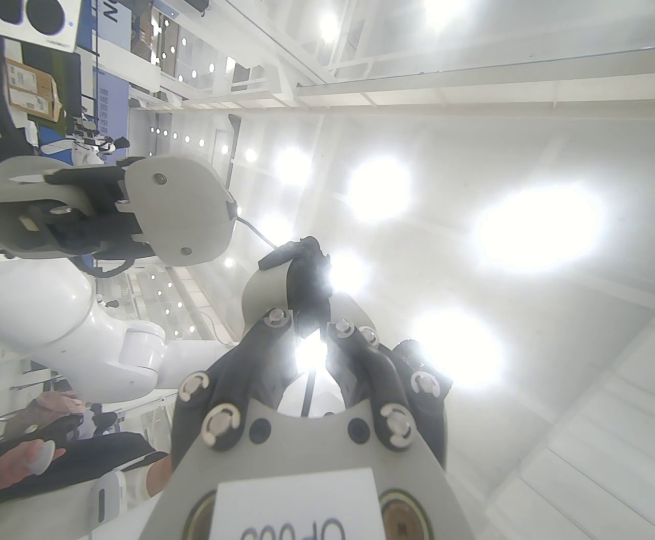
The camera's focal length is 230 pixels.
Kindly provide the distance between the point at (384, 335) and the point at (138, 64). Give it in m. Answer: 7.50 metres
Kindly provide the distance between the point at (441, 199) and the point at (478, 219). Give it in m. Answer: 0.64 metres
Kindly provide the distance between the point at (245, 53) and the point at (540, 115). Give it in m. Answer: 4.90 metres
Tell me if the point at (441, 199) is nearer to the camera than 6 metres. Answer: yes
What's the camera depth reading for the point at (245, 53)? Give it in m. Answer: 4.23 metres
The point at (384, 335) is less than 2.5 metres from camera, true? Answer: no
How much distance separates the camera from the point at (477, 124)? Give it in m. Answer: 3.47 metres
